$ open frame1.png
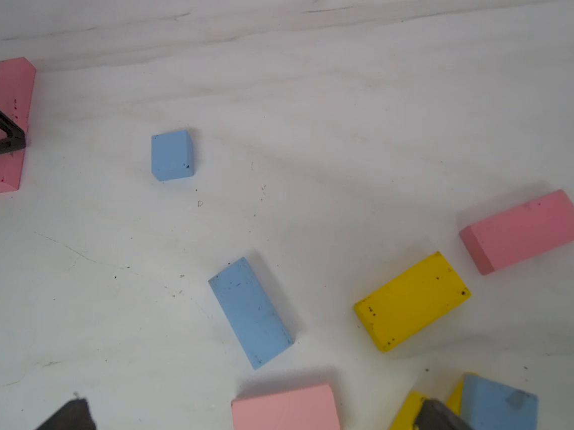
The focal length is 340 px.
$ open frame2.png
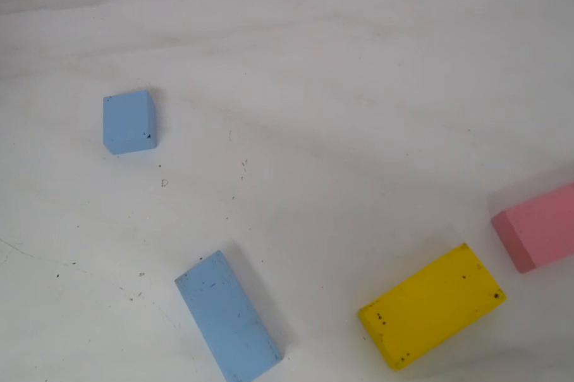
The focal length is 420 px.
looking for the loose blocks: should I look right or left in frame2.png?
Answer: right
